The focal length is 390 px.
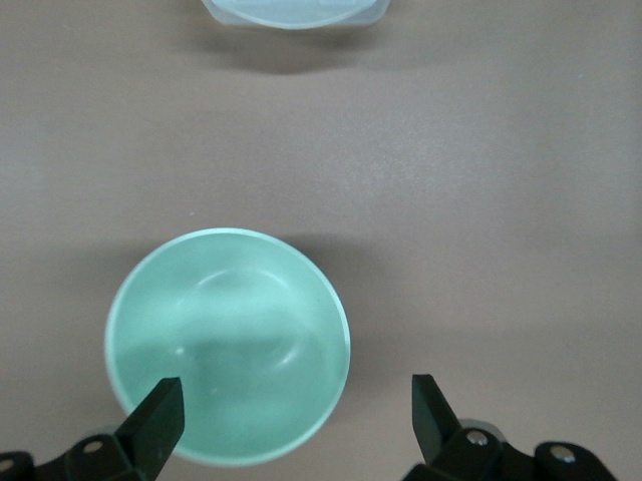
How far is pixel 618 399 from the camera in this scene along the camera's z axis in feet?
0.87

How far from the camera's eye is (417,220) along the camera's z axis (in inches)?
10.19

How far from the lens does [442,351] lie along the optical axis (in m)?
0.27

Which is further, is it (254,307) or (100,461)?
(254,307)

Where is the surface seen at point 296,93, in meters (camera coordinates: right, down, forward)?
(-0.018, -0.096, 0.251)

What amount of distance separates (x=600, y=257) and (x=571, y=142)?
7.9 centimetres

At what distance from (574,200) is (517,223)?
0.04 metres

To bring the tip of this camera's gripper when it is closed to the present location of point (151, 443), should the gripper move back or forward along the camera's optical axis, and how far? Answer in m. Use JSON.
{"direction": "back", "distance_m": 0.042}

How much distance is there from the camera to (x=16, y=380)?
0.26 metres

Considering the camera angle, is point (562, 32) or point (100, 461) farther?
point (562, 32)

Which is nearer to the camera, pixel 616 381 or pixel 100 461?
pixel 100 461

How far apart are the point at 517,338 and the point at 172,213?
0.818 ft

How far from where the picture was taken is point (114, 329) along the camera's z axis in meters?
0.22

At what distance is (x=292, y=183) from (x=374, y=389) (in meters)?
0.15

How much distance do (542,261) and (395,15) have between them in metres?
0.19

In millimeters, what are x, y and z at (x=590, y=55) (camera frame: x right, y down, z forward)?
(172, -121, 248)

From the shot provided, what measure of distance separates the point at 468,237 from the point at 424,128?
0.08 meters

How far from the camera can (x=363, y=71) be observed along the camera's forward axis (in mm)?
250

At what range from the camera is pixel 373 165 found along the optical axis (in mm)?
256

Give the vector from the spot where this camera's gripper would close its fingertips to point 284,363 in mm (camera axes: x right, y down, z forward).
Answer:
(-15, 20, 90)

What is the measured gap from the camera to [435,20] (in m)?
0.25

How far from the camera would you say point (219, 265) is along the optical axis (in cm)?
24.5

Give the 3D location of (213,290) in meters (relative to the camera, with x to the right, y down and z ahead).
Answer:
(-0.071, 0.031, 0.250)

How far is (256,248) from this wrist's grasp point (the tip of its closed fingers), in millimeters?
99

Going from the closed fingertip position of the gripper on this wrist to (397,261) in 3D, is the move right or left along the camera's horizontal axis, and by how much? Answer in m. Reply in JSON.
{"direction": "right", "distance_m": 0.061}
